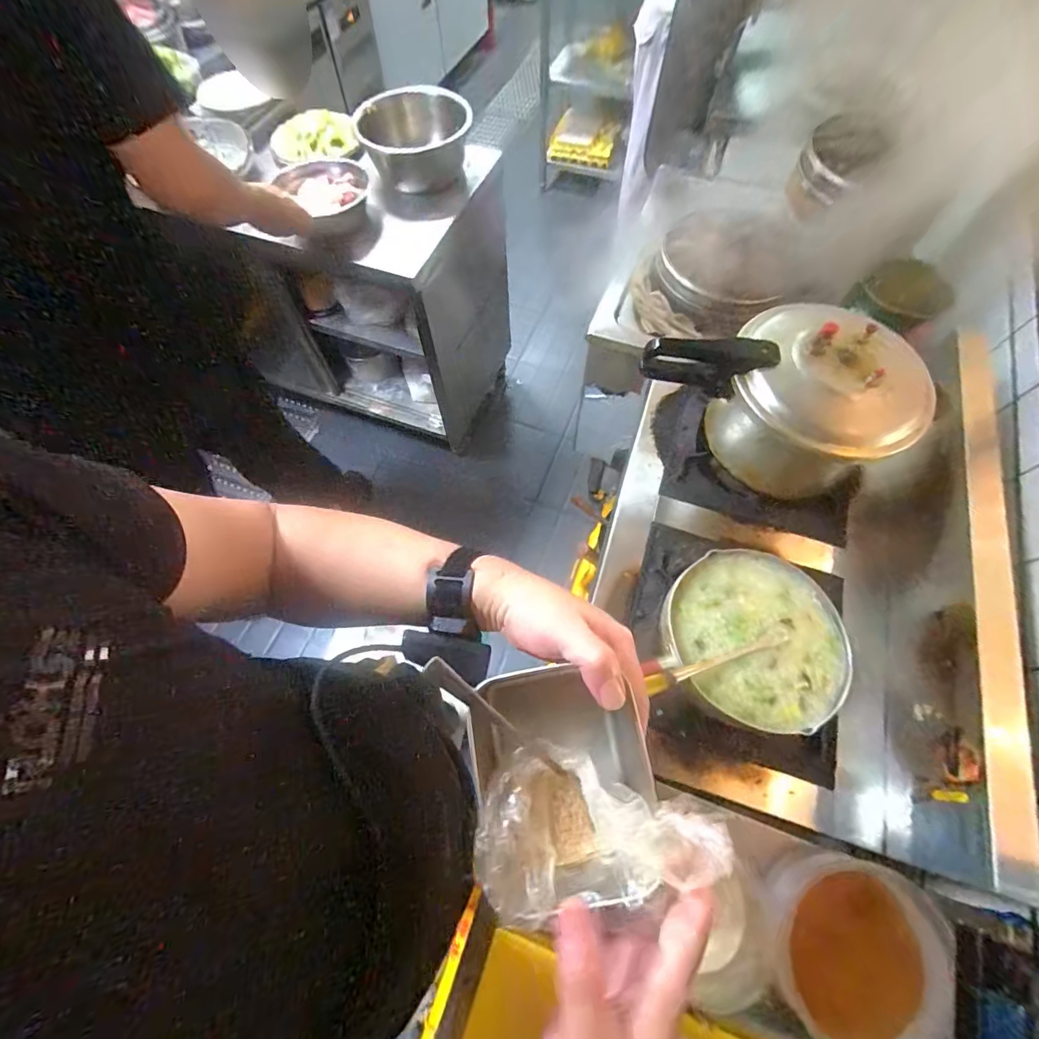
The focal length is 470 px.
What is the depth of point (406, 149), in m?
0.958
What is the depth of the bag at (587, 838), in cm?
29.5
